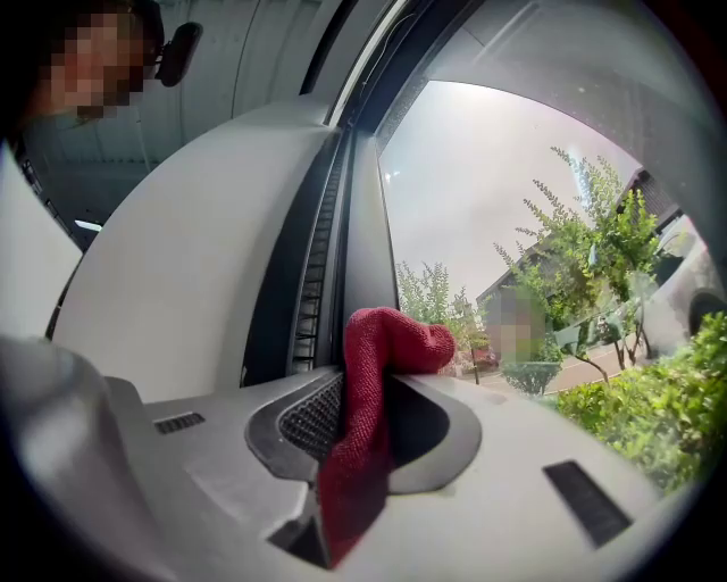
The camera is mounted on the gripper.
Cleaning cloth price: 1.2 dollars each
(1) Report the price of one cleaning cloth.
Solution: One cleaning cloth costs 1.2 dollars.
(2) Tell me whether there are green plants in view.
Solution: Yes, there are green plants in view.
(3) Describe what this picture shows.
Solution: A fisheye view shows a red textured item draped over a grey and black gripper beside a window, with green shrubs and trees outside and a person with a blurred face at the upper left.
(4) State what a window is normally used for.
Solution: Letting in light and air
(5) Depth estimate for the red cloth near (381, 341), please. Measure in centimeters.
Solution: 9.7cm, roughly.
